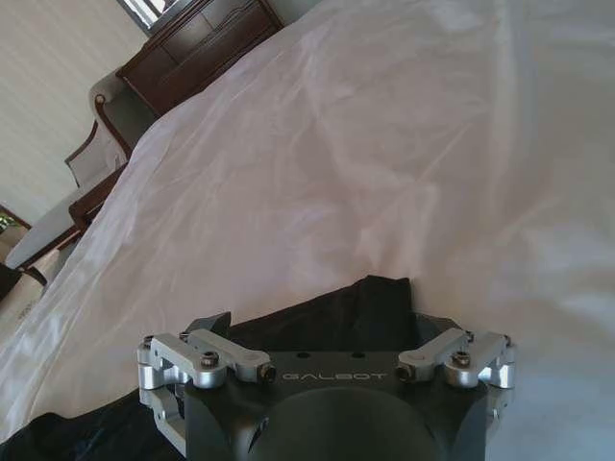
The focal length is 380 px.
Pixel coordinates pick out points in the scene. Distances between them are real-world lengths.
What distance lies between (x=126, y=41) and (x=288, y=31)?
241.6cm

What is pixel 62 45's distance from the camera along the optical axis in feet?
9.497

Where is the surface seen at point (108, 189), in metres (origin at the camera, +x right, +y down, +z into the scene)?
(-0.791, -0.179, 1.520)

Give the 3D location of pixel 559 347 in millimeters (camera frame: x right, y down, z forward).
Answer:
(110, 49, 161)

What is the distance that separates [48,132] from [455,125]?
12.688ft

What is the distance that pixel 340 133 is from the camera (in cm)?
42.9

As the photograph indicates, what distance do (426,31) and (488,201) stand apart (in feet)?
1.102

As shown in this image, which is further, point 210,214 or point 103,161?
point 103,161

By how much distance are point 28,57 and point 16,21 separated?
0.790ft

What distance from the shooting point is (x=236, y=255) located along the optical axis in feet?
1.262

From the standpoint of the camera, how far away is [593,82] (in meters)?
0.261

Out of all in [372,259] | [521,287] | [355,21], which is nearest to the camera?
[521,287]

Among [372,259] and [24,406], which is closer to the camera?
[372,259]

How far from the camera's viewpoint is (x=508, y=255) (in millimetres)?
205

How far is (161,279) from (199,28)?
254.4 centimetres

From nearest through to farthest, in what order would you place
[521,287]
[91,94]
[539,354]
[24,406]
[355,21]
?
[539,354], [521,287], [24,406], [355,21], [91,94]

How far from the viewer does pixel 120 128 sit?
2647 mm

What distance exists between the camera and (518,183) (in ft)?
0.782

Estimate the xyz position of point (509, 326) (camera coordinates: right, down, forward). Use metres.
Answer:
(0.099, 0.044, 0.180)

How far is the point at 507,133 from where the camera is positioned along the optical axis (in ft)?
0.907

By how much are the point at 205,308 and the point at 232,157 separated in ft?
1.004

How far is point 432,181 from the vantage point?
0.291 metres

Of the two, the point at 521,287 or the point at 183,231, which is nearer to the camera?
the point at 521,287
